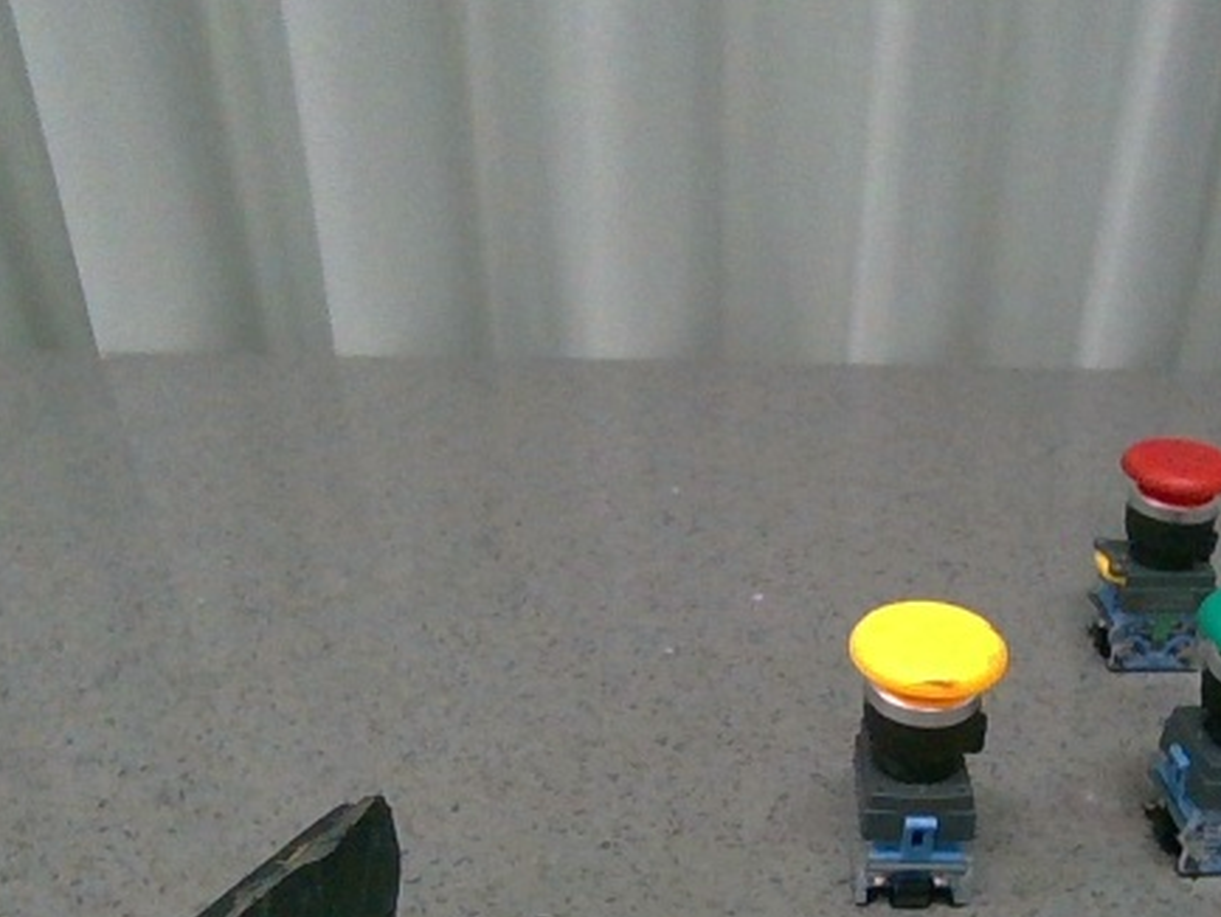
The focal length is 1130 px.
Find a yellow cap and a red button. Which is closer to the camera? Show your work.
Yellow cap: at (929, 653), depth ≈ 27.2 cm
Red button: at (1174, 471), depth ≈ 36.3 cm
Depths: 27.2 < 36.3
Closer: yellow cap
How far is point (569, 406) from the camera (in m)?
0.631
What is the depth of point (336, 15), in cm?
60.1
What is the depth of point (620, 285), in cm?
66.5
